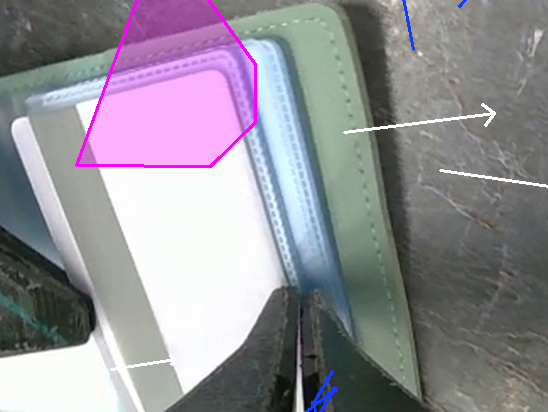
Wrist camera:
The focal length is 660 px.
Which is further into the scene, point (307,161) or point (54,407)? Point (54,407)
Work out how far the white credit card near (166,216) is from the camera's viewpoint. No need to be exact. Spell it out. One hundred fifty-four millimetres
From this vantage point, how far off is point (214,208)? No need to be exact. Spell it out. One hundred forty-eight millimetres
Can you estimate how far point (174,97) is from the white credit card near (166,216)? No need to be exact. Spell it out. Twenty-nine millimetres
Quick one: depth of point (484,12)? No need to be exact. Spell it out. One hundred twenty-three millimetres
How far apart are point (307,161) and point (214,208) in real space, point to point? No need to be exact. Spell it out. Twenty-five millimetres
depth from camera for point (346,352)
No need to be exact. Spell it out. One hundred three millimetres
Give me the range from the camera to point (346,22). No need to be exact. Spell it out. One hundred thirty-four millimetres
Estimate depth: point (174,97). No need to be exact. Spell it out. One hundred forty-one millimetres
